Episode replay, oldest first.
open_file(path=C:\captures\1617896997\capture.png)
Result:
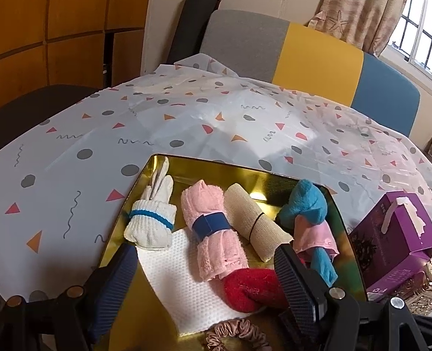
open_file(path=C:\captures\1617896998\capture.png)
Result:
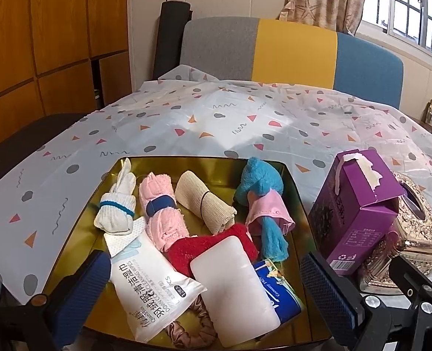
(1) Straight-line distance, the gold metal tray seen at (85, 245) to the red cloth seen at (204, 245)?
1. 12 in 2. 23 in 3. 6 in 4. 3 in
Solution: 3
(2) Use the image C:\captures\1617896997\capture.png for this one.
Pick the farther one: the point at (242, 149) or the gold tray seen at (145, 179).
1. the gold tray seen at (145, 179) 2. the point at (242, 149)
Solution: 2
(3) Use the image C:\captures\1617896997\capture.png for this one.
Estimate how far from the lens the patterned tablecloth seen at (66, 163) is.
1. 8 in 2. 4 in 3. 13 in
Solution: 3
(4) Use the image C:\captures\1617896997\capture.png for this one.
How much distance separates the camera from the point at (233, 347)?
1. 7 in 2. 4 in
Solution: 1
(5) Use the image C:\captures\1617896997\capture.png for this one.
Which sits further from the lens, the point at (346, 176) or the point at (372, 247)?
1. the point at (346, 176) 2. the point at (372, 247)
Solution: 1
